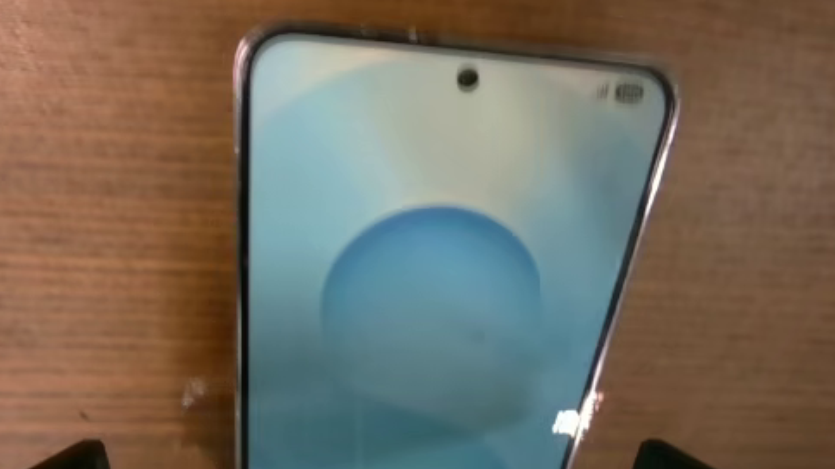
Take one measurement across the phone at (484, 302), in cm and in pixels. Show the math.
Actual span ≈ 7.4 cm
Endpoints: (240, 302), (616, 302)
Apparent span = 616 − 240 = 376 px
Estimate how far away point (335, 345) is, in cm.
10.7
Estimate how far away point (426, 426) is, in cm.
11.6
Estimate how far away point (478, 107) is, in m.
0.094
